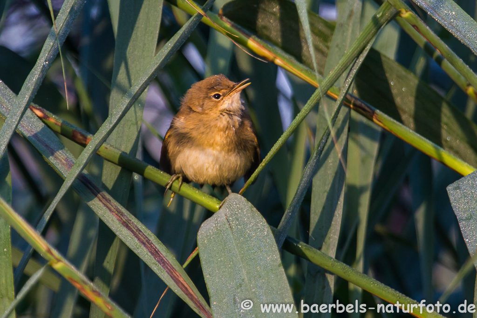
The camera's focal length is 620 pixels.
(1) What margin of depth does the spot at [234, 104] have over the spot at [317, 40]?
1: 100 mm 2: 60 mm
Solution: 2
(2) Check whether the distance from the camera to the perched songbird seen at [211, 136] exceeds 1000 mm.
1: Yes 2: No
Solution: 2
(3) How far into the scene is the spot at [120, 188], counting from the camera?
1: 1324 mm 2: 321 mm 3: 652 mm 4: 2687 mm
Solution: 2
